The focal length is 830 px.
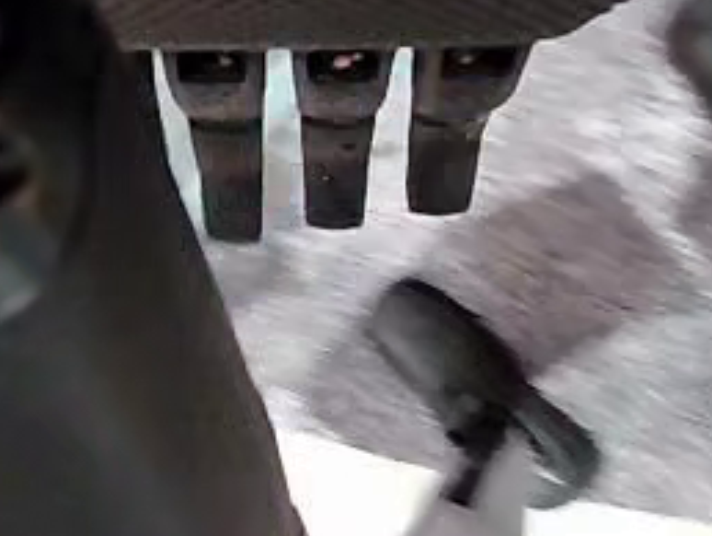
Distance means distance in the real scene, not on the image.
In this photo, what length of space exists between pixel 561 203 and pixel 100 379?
22.51 inches

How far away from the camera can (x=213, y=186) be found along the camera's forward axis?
0.146 metres

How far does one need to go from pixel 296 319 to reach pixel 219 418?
1.965 ft

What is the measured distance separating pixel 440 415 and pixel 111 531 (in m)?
0.574

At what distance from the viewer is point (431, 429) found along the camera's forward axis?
687mm

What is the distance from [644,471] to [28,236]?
25.98 inches

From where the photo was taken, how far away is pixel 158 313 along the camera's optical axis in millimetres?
74

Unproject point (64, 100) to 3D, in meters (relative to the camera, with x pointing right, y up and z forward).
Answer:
(-0.023, 0.013, 0.064)

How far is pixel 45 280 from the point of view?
0.063 m

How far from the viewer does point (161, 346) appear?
0.074 m

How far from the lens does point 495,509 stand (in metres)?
0.499

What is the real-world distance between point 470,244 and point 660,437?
199mm

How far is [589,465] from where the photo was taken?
0.634 meters

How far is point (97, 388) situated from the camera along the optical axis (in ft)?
0.225

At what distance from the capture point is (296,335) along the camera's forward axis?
0.684 m

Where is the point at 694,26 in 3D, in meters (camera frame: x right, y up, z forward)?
(0.208, 0.151, 0.555)

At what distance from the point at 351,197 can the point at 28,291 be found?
99mm

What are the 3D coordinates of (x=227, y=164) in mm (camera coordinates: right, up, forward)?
(-23, 18, 143)
